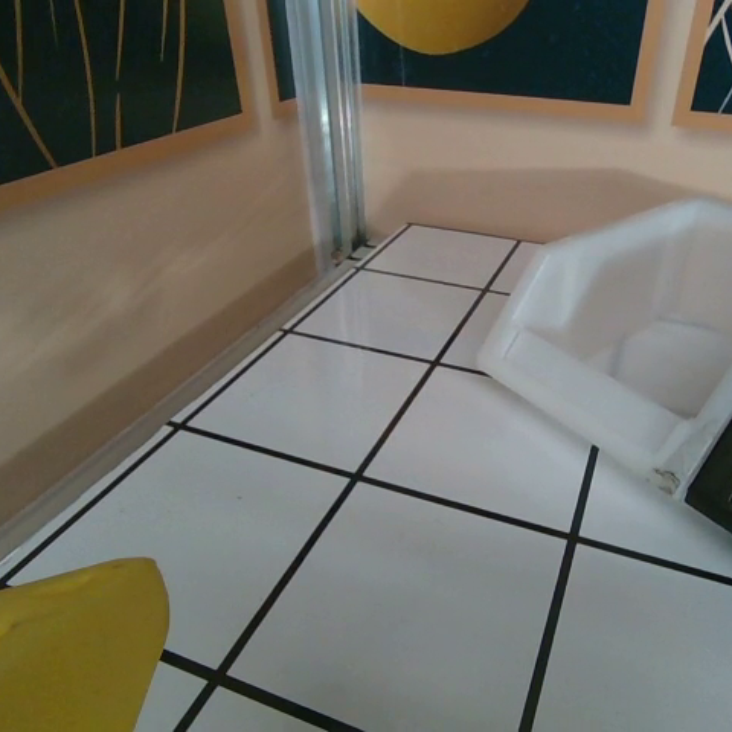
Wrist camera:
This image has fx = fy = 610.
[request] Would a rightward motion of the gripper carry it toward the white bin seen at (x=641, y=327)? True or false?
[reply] true
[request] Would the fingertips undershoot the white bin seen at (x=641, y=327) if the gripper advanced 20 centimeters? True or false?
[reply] true
